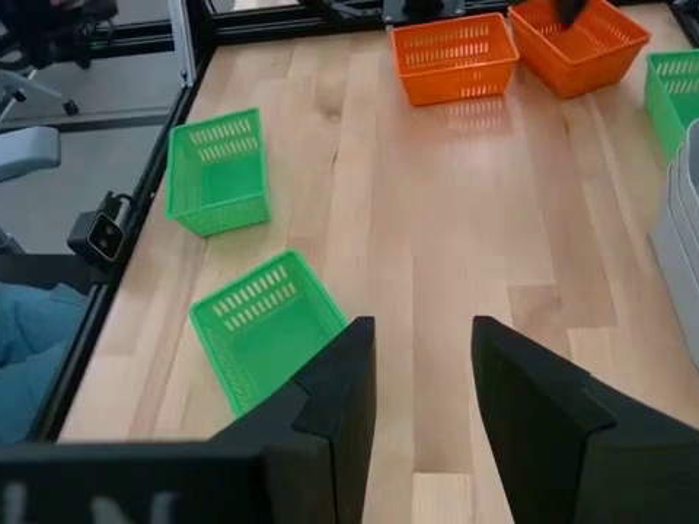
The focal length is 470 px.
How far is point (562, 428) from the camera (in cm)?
6.7
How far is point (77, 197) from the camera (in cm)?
175.4
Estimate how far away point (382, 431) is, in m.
0.401
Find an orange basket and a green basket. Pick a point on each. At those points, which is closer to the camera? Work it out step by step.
Orange basket: pixel (453, 53), depth: about 68.7 cm
Green basket: pixel (217, 165), depth: about 62.3 cm
Compare the depths: 62.3 < 68.7
Closer to the camera: green basket
